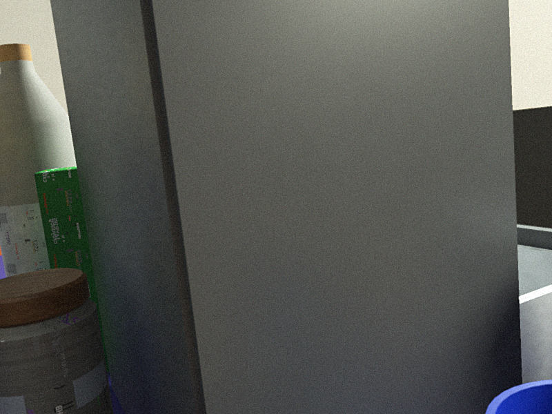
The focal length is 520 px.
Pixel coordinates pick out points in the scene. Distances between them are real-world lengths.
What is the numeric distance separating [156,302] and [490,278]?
18.3 centimetres

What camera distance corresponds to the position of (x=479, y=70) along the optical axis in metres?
0.28

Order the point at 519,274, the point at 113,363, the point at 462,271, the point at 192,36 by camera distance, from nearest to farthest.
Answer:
the point at 192,36, the point at 462,271, the point at 113,363, the point at 519,274

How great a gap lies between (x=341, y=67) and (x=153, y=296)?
13.9 centimetres

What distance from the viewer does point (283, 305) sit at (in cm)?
22.9

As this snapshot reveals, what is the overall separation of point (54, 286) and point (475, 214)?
0.23 m

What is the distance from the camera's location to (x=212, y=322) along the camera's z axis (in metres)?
0.21

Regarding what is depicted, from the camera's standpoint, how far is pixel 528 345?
0.34 metres

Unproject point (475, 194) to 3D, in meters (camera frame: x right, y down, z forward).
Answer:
(0.108, -0.007, 0.281)

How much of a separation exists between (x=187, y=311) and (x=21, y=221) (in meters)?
0.36

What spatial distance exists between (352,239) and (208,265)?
7.2cm

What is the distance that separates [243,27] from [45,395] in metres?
0.20

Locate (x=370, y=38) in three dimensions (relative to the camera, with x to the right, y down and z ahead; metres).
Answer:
(0.043, -0.078, 0.239)

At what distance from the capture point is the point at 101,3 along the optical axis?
0.25 meters

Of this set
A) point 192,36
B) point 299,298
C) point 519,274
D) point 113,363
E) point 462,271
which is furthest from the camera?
point 519,274

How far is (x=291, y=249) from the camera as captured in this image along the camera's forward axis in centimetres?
22.8

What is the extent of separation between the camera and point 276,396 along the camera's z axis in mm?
231

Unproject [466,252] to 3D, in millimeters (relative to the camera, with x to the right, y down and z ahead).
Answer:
(103, 24, 281)

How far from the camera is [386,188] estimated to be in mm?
251

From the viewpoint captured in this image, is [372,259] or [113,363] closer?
[372,259]

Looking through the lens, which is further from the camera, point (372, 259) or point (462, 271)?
point (462, 271)

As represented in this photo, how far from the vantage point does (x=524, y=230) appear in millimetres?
458
